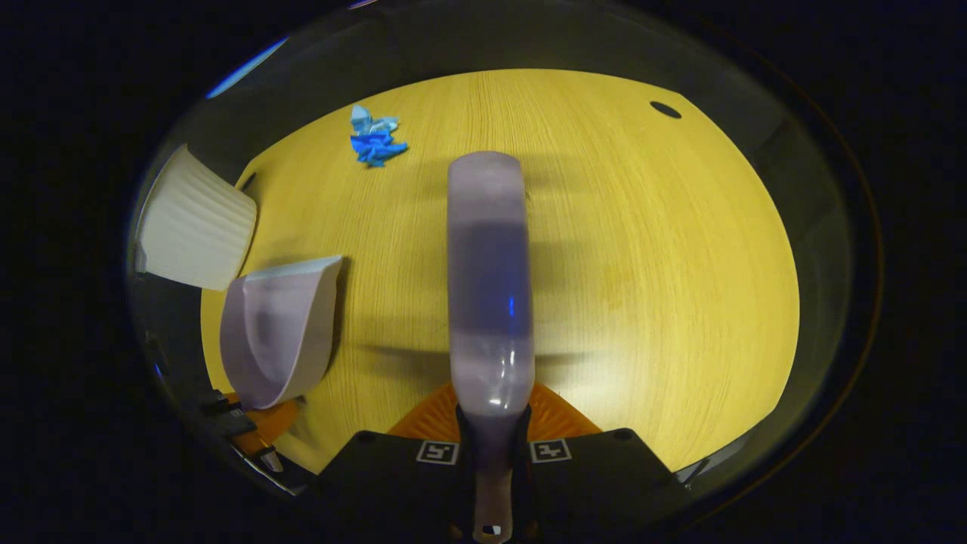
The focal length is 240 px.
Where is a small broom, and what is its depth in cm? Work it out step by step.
Location: (487, 286)
Edges: (449, 348), (532, 346)
Span in the image = sqrt((532 - 449)^2 + (348 - 346)^2) = 83 px
Real span: about 3.8 cm
Depth = focal length * real span / span in the image = 240 * 3.8 / 83 = 11.0 cm
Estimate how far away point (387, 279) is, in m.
0.196
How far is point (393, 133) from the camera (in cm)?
25.4
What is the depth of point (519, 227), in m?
0.108
